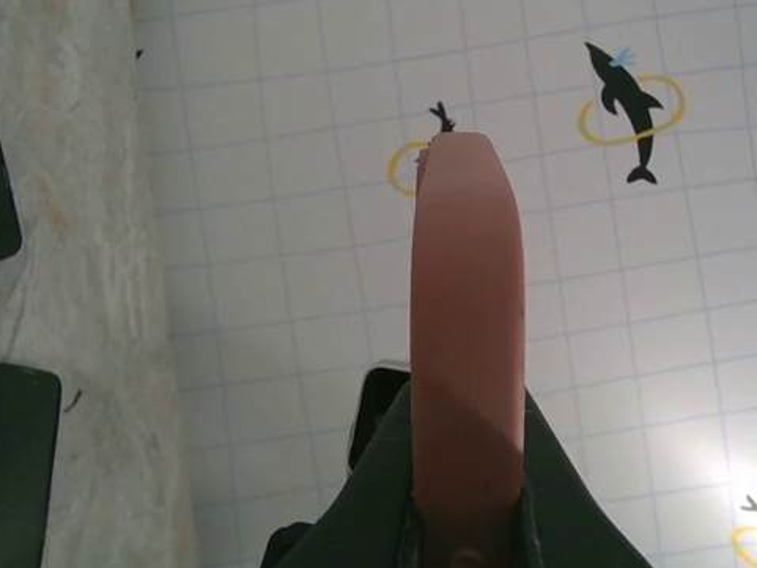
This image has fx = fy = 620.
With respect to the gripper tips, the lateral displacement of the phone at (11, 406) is 0.28 m left.
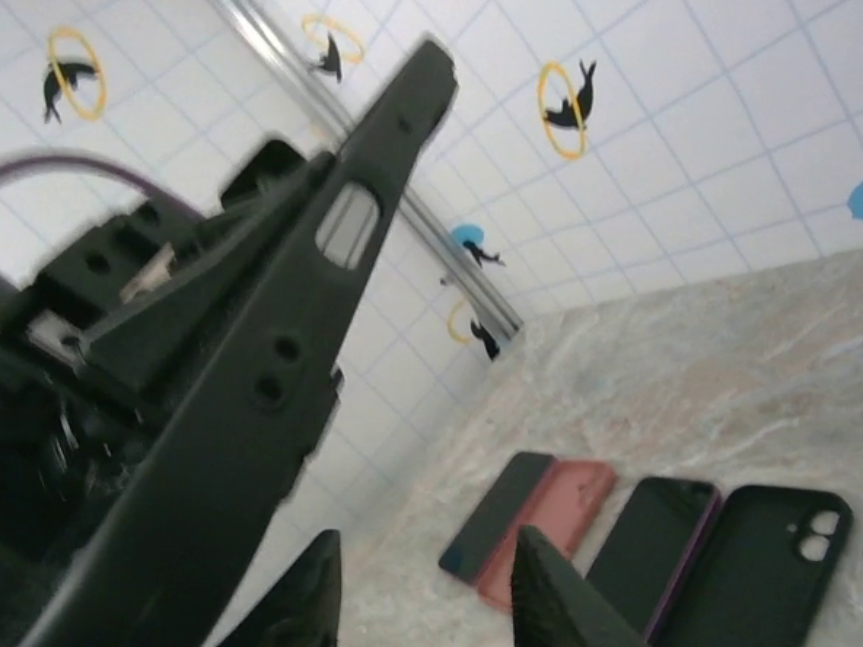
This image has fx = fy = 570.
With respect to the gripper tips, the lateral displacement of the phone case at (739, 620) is 0.18 m right.
